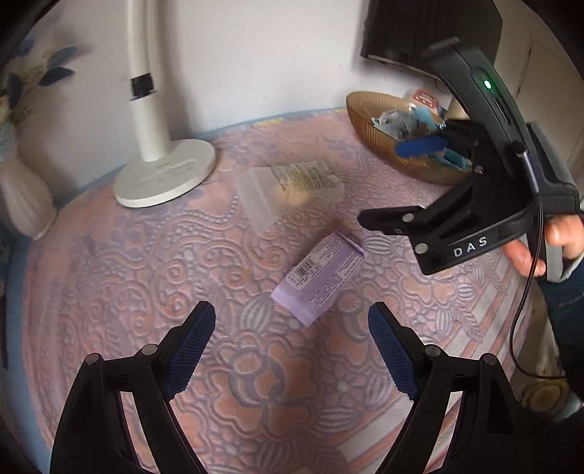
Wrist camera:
the point at (410, 358) or the point at (166, 326) nearer to camera
The point at (410, 358).
Is the point at (154, 85) in front of the point at (205, 410), as seen from the camera?
No.
The point at (188, 407) — depth (cm)?
13.5 cm.
Say the depth of the point at (148, 191). Use cm.
24.4 cm.
